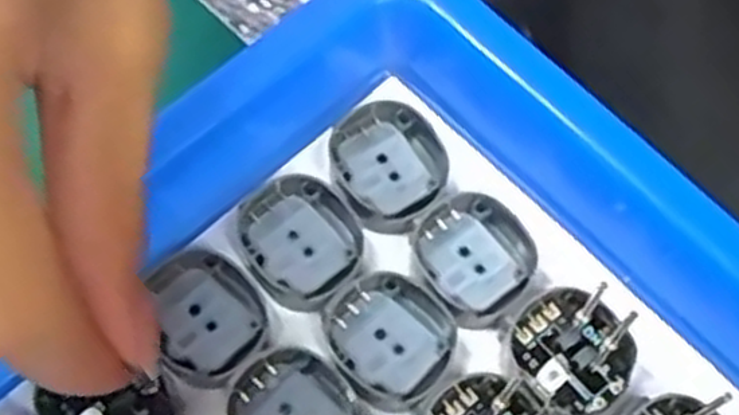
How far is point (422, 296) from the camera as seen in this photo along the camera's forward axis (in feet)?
0.70

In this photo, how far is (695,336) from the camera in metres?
0.22

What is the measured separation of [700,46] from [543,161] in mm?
60

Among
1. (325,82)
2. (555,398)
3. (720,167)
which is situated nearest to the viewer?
(555,398)

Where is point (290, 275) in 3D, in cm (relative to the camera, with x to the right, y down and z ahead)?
(-1.8, 1.5, 21.4)

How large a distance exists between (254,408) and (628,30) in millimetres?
142

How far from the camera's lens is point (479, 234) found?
218 mm

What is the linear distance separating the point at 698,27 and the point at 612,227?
0.06 metres

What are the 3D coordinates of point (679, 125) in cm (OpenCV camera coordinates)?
(8.7, -2.3, 27.0)

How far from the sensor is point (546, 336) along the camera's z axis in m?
0.21

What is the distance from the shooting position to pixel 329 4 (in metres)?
0.22

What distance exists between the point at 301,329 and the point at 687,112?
12.8 cm

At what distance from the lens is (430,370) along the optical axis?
0.21m

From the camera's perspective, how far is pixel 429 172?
0.22 m

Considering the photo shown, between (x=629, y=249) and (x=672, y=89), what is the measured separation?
6.4 centimetres

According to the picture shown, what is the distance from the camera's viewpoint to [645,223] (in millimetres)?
224

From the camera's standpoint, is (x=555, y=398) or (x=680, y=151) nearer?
(x=555, y=398)

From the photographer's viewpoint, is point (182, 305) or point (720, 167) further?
point (720, 167)

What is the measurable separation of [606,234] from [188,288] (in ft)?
0.32

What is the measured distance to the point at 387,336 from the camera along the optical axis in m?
0.21

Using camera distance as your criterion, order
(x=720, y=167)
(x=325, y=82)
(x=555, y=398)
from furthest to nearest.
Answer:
(x=720, y=167) > (x=325, y=82) > (x=555, y=398)

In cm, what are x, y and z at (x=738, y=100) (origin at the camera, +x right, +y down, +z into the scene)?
(9.9, -2.9, 25.8)
